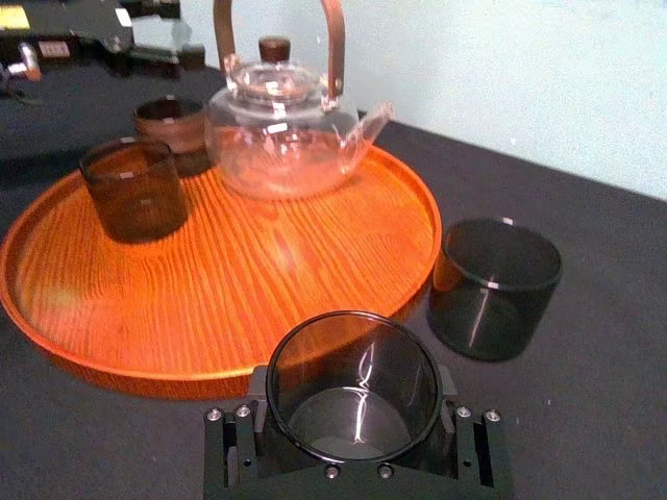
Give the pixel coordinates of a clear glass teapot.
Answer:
(282, 129)

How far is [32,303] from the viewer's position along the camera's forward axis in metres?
0.265

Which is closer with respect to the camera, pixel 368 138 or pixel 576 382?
pixel 576 382

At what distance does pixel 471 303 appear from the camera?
0.222 meters

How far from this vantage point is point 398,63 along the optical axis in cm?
50.6

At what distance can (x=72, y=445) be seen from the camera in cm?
19.8

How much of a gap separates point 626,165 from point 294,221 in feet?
1.089

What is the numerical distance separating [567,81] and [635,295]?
0.755ft

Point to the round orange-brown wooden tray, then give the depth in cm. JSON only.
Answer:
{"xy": [262, 282], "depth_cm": 28.6}

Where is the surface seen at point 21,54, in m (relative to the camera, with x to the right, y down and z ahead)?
(-0.232, -0.149, 0.301)

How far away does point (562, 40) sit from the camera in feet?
1.262

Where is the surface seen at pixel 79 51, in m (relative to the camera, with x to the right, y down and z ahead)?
(-0.203, -0.163, 0.323)

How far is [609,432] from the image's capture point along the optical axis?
0.677ft

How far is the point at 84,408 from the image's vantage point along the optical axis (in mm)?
214

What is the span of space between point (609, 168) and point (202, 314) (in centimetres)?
41.1

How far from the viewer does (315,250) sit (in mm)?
314

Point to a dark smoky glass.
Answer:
(354, 389)

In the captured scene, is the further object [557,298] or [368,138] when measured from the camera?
[368,138]

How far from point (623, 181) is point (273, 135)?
1.146 feet

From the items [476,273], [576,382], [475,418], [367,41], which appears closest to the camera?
[475,418]
